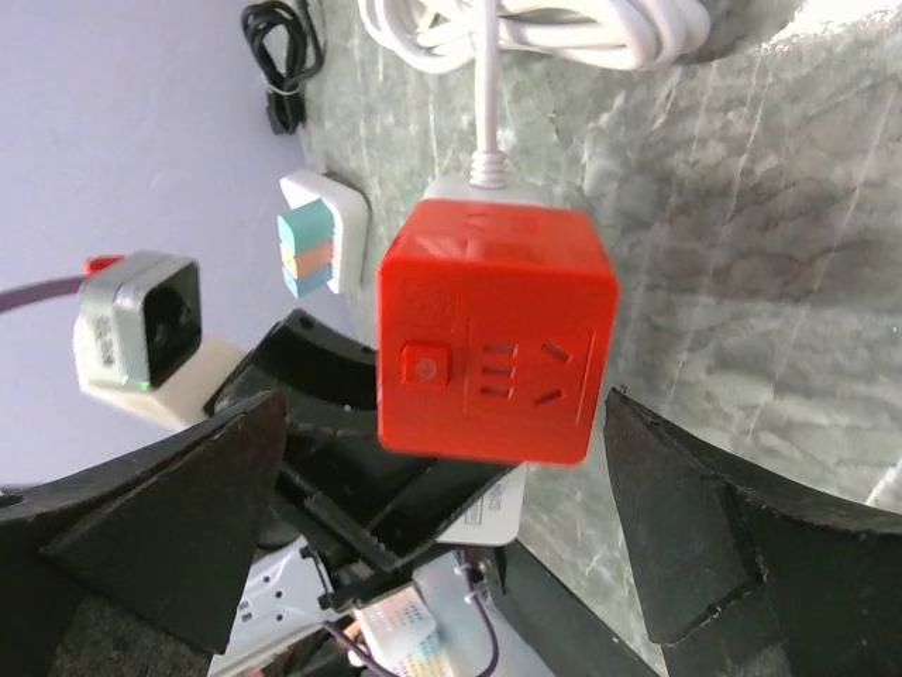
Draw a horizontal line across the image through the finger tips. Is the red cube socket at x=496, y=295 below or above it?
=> above
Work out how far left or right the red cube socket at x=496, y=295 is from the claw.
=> right: 1.4 centimeters
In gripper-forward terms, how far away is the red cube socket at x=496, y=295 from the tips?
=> 1.2 centimeters
